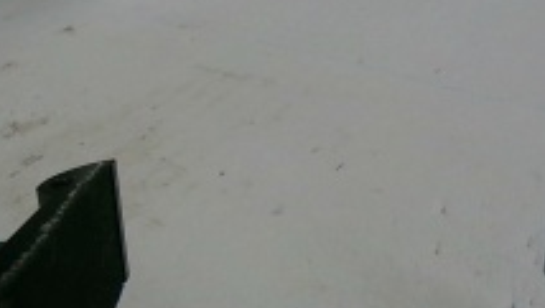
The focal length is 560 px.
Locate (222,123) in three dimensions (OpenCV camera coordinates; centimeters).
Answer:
(-2.1, -1.3, 24.0)

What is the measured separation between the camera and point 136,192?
0.205 m

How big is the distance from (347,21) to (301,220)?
0.167 metres

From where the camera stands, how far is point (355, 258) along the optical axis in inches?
6.68

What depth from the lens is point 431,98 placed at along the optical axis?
24.2cm

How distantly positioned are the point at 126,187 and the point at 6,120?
3.49 inches

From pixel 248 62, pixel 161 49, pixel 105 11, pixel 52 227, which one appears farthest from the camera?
pixel 105 11

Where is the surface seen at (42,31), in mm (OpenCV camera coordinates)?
(-143, -76, 345)

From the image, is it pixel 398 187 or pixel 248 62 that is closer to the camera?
pixel 398 187

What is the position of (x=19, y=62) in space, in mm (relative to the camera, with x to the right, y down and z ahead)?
(-142, -51, 312)

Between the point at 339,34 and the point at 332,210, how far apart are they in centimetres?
14.5

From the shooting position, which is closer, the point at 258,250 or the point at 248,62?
the point at 258,250

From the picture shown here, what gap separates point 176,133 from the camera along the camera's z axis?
0.777 ft

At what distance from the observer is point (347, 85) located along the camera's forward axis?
0.257m

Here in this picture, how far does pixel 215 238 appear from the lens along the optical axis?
183 mm

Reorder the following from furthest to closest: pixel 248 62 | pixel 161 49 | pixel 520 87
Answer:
1. pixel 161 49
2. pixel 248 62
3. pixel 520 87

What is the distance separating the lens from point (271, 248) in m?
0.176

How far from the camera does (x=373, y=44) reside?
292mm

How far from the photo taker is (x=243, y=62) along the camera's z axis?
286mm

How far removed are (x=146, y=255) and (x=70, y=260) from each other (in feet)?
0.334

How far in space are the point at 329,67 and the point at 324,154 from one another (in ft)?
0.241

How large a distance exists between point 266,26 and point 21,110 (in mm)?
140

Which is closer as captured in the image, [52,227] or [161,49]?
[52,227]
